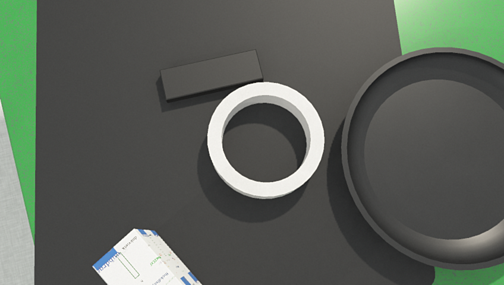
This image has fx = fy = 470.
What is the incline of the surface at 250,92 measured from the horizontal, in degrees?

Around 0 degrees.

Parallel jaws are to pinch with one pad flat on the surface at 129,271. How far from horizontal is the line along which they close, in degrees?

Around 90 degrees.

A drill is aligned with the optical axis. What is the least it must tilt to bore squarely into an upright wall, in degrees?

Around 78 degrees.

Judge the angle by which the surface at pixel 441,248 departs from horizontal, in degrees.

Around 31 degrees.

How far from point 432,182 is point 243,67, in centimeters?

Around 19.5 cm.

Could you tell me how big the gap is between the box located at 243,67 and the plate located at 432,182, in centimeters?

Around 8.0 cm.

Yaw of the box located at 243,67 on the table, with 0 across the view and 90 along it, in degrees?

Around 14 degrees.

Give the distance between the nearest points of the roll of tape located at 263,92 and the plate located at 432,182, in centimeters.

Around 1.5 cm.

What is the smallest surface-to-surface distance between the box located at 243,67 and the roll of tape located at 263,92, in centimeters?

Around 0.7 cm.

